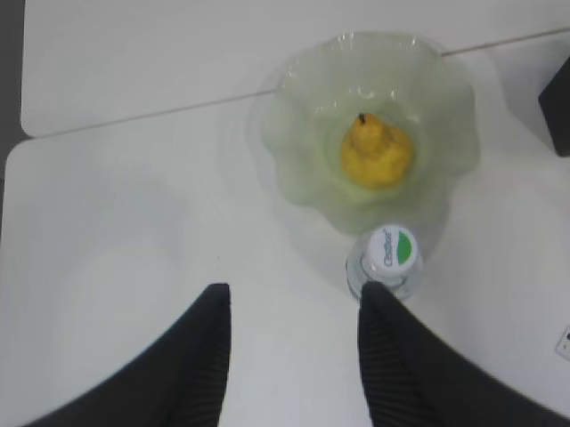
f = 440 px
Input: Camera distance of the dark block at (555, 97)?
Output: Depth: 0.448 m.
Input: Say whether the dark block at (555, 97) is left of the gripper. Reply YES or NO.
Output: NO.
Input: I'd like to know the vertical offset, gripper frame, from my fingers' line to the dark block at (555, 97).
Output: Approximately 0.008 m up.
